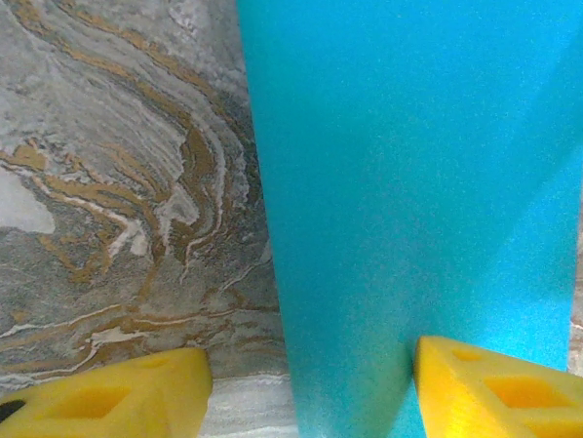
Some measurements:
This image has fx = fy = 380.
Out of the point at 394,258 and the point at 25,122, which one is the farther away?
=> point at 394,258
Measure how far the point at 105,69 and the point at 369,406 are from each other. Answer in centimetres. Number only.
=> 10.3
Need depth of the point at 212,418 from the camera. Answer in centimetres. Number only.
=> 9.6
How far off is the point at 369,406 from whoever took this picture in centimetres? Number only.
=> 10.5
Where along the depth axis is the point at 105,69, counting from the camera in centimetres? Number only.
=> 7.3
